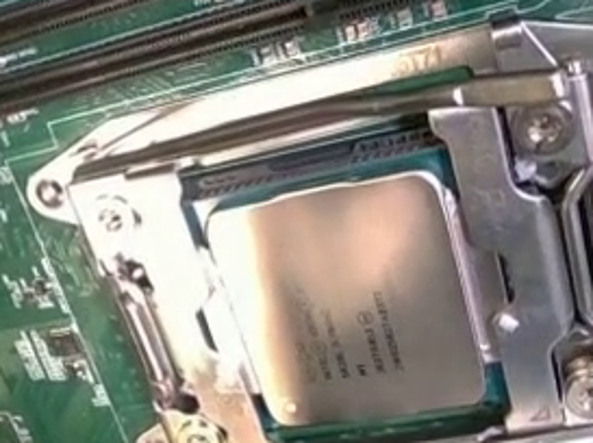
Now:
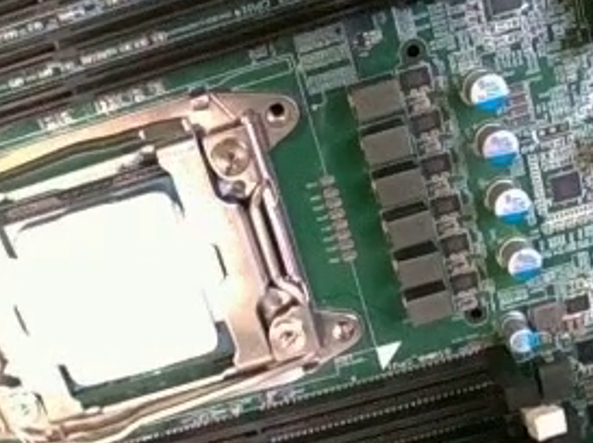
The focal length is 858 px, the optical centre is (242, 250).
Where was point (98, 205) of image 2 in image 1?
[330, 182]
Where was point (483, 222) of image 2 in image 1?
out of view
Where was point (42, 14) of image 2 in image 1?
out of view
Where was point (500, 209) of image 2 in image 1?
out of view
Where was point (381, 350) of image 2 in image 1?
out of view
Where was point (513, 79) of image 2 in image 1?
out of view
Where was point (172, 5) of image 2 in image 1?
out of view
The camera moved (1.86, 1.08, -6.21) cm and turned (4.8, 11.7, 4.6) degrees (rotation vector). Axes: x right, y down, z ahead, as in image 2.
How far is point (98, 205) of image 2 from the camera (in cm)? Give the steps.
Match in image 1: (330, 182)
Lens distortion: small
With the camera's turn undone = (330, 182) rotated by (-4.8, -11.7, -4.6) degrees = (151, 254)
Disparity in x = 151 - 98 = 53 px
Pixels from centre = 151 - 242 = -91 px
Depth = (focal length × move right - pixels from centre × move ahead) / disparity = (858 × 1.86 - (-91) × (-6.21)) / 53 = (1595.88 - 565.11) / 53 = 1030.77 / 53 = 19.4 cm
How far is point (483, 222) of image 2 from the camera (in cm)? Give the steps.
Match in image 1: out of view, so can't triangulate
Depth by eye ≈ 20.0 cm
